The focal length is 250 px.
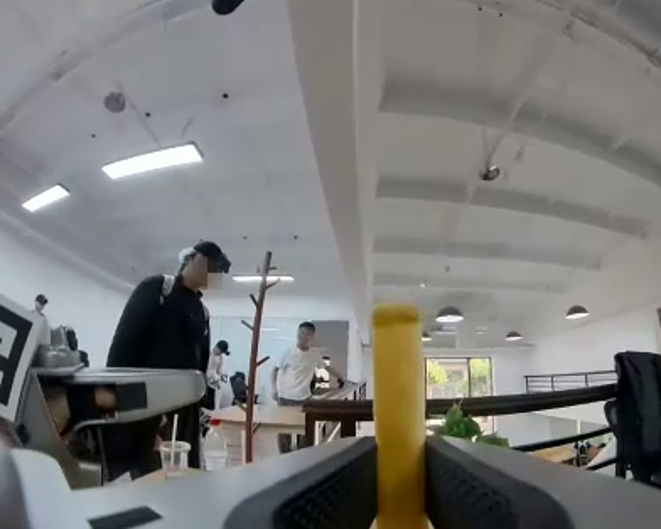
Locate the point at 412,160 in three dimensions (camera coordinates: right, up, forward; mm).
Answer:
(954, 1323, 3035)

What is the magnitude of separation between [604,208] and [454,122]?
3089 millimetres

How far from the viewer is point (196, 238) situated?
204.86 inches

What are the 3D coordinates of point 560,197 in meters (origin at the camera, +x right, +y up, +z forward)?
(3.273, 1.176, 2.814)

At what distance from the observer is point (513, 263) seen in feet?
14.296

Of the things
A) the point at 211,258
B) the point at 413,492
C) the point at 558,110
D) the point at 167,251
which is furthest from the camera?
the point at 167,251

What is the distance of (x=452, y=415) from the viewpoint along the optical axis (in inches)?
20.81

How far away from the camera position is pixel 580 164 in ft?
7.279

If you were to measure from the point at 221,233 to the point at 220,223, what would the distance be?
0.353 metres

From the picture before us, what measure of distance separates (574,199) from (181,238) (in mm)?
7039

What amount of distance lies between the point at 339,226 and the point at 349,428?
1355 millimetres

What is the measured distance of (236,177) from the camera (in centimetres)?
364.3

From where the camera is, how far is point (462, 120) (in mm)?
2177

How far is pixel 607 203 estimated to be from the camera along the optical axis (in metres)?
2.514

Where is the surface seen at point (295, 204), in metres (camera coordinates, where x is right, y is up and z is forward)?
(-0.545, 0.926, 4.098)

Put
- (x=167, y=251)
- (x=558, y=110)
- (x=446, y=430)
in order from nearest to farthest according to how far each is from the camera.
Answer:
(x=446, y=430), (x=558, y=110), (x=167, y=251)

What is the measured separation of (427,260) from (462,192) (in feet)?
5.854

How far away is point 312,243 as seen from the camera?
5.104 metres

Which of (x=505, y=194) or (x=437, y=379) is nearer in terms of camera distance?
(x=505, y=194)

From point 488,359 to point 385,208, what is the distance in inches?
200.15

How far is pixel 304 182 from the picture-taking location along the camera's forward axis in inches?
143.38

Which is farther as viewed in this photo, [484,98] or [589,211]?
[589,211]
